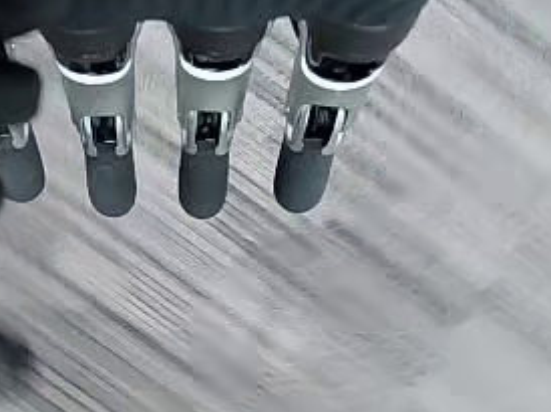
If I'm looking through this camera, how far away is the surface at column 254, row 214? 60.1 cm
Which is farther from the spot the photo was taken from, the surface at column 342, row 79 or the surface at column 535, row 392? the surface at column 535, row 392
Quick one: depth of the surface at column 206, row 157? 17.9 cm
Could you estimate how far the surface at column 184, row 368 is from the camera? 55.7 cm
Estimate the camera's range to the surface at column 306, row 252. 60.7 cm
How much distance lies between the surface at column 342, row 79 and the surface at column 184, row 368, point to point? 45.8 cm
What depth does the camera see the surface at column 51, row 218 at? 55.4 cm
